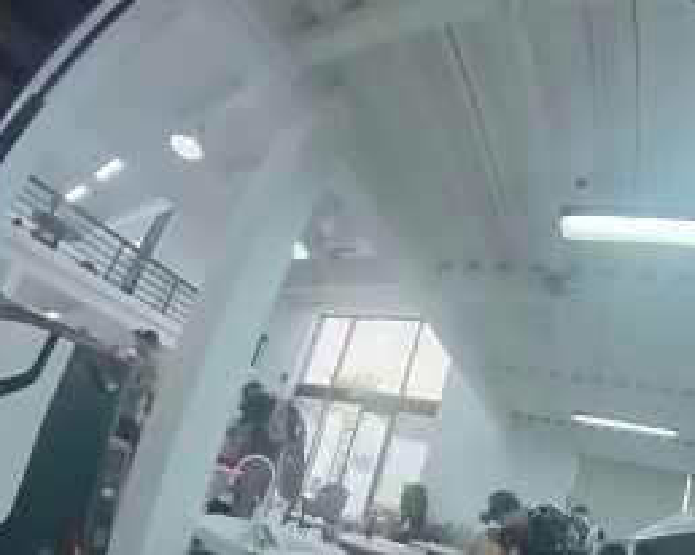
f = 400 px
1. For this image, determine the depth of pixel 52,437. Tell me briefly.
Looks like 4.6 feet.
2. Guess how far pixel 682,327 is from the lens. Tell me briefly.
Roughly 6.8 feet from the viewpoint.
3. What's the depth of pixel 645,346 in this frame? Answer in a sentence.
Pixel 645,346 sits about 7.8 feet away.
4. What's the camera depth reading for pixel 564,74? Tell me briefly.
Somewhere near 4.7 feet.
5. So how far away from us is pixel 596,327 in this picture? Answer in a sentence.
I'd say 8.3 feet.
